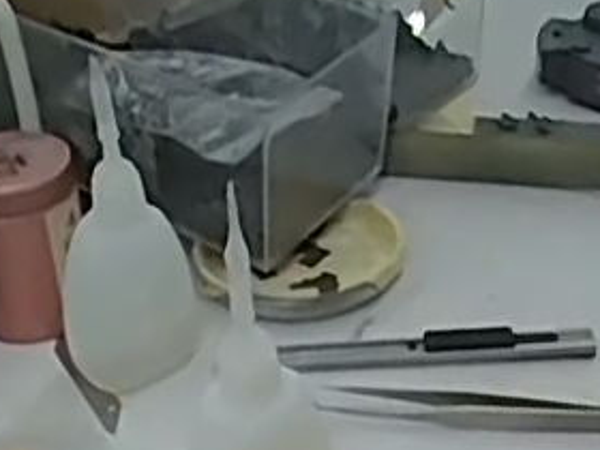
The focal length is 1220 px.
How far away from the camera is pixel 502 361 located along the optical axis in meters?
0.42

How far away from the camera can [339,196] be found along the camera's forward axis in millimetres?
516

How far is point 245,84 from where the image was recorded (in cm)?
51.6

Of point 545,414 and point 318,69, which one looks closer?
point 545,414

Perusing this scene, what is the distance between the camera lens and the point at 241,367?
32.3cm

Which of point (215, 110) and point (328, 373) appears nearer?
point (328, 373)

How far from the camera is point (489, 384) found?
41.1cm

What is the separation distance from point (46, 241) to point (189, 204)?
0.07 m

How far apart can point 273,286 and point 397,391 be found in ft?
0.26

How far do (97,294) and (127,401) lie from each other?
4.1cm

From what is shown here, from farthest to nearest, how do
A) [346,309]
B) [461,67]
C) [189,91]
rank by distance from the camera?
[461,67], [189,91], [346,309]

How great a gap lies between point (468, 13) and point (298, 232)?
0.556 feet

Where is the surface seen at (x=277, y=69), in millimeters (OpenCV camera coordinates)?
(-9, -66, 522)

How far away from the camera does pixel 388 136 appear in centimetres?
52.7

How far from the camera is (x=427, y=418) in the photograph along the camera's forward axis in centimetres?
40.4

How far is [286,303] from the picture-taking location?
0.46 m

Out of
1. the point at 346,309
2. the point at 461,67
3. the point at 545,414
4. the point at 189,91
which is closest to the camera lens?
the point at 545,414

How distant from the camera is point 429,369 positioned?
1.384ft

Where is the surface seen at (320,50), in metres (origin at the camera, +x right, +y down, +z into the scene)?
(0.009, -0.072, 0.510)

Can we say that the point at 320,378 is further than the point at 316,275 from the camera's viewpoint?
No

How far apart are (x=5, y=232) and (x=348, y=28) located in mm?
160

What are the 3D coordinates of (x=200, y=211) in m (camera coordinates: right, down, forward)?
(-0.039, -0.005, 0.481)

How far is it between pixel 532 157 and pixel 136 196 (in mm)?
191
